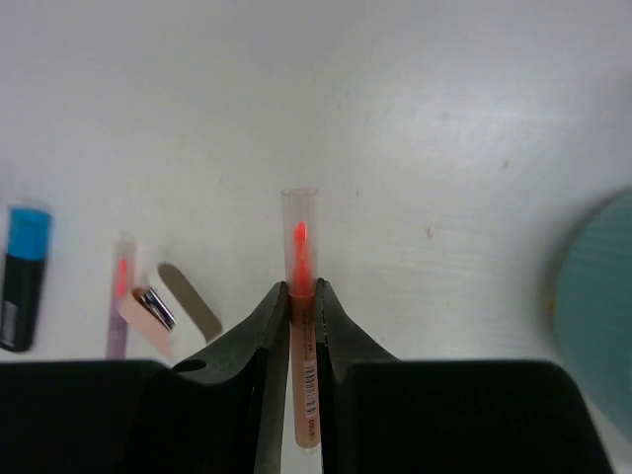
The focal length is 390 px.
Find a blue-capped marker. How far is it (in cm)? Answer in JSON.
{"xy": [30, 226], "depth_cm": 26.8}
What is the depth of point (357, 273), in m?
0.246
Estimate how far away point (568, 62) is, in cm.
21.8
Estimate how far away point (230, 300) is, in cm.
26.2
